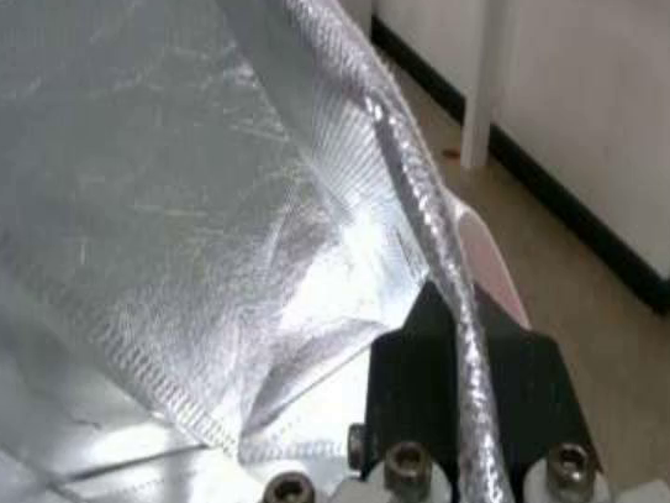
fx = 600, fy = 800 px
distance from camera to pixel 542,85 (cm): 114.3
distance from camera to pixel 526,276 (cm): 96.7
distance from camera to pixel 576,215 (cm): 106.0
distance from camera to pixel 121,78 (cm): 17.2
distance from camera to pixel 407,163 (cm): 12.7
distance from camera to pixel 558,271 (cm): 97.1
